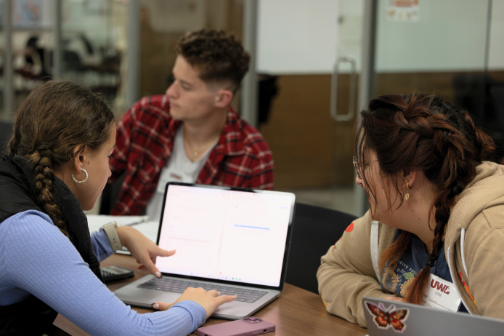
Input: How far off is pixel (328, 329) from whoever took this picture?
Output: 5.5 feet
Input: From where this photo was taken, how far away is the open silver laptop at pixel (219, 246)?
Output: 6.1 feet
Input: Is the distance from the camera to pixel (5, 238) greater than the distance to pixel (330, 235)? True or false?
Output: False
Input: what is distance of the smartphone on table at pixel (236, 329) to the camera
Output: 5.3 feet
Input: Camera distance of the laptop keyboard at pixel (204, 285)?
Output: 6.1 feet
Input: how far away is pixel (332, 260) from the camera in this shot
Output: 6.0 feet
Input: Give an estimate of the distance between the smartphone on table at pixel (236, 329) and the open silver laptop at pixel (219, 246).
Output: 0.9 feet
